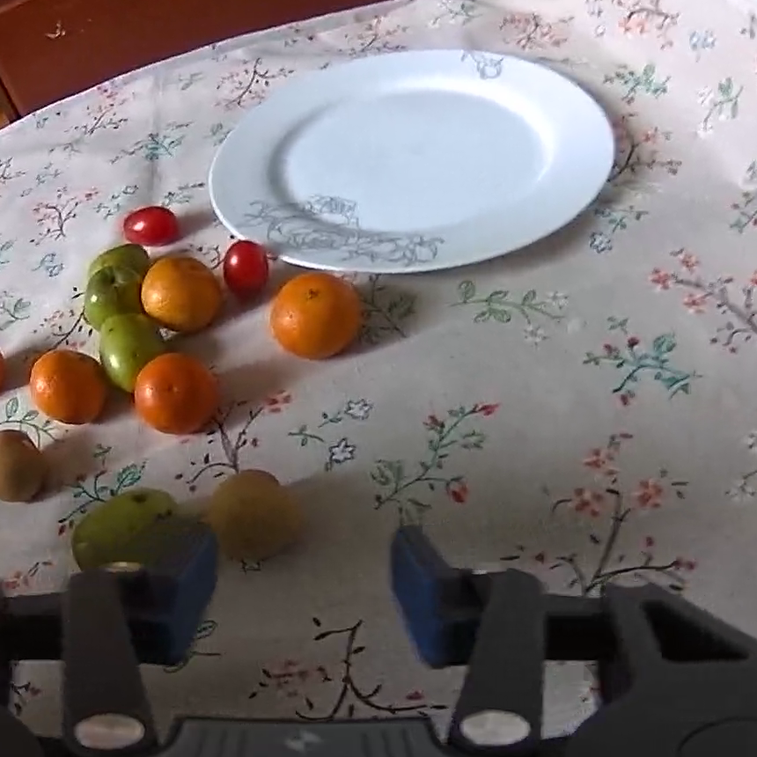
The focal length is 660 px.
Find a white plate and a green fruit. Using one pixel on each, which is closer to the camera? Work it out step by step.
White plate: at (405, 160), depth ≈ 31.8 cm
Green fruit: at (131, 339), depth ≈ 25.3 cm
Depths: 25.3 < 31.8
Closer: green fruit
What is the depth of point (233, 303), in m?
0.28
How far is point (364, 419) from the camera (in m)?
0.23
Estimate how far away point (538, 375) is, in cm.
22.3
